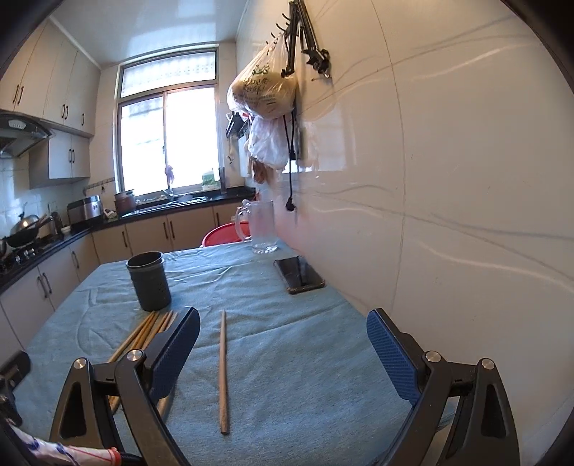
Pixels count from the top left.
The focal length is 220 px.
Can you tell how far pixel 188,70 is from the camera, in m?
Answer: about 1.641 metres
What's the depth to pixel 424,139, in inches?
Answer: about 10.7 inches
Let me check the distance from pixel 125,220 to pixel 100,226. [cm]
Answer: about 25.9 centimetres
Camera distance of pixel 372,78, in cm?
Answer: about 32.7 centimetres
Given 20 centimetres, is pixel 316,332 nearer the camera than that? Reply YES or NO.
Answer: NO
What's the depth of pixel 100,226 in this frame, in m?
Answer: about 1.306 metres
